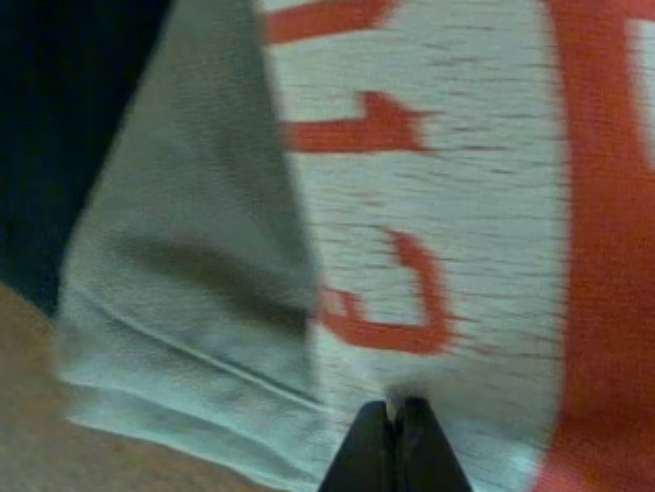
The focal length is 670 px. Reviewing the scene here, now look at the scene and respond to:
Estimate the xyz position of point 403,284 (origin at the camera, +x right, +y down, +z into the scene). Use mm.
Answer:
(13, 6, 109)

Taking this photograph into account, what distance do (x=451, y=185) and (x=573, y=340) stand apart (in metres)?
0.03

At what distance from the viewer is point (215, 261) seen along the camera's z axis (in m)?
0.13

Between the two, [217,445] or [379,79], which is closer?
[379,79]

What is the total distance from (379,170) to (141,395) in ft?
0.21

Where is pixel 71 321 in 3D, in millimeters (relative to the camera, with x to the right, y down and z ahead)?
(-48, 14, 135)

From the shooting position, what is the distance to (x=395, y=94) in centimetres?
10.6

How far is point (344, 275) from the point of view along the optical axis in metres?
0.11

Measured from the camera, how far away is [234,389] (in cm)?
12.8

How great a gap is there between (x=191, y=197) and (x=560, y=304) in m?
0.07

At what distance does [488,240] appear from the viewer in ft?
0.35

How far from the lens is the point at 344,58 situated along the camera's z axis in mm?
107

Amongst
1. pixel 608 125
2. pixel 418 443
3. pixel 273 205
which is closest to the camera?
pixel 418 443

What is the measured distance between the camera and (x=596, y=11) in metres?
0.10

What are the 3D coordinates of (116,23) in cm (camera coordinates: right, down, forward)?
(-4.3, -4.6, 14.1)

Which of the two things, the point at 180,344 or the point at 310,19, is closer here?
the point at 310,19

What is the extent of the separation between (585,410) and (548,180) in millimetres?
38

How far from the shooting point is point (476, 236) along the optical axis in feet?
0.35

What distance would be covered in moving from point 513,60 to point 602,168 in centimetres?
2.2

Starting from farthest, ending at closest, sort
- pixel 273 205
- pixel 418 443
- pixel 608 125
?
pixel 273 205
pixel 608 125
pixel 418 443

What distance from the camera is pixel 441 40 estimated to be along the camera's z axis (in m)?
0.10

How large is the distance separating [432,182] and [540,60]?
26 mm
